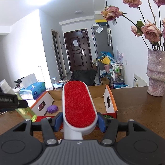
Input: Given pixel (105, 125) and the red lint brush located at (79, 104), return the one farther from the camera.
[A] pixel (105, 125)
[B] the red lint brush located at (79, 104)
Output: [B] the red lint brush located at (79, 104)
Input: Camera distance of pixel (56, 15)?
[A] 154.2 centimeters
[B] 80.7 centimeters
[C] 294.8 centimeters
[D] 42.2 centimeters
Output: [C] 294.8 centimeters
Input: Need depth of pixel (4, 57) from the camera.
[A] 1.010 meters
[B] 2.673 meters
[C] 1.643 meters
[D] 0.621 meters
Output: [B] 2.673 meters
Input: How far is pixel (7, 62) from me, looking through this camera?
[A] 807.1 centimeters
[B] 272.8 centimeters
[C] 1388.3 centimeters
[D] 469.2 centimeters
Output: [B] 272.8 centimeters
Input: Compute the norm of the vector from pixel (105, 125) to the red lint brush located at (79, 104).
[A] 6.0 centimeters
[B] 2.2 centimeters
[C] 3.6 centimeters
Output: [A] 6.0 centimeters
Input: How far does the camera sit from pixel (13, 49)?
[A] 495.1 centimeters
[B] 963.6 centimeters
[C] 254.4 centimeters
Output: [C] 254.4 centimeters
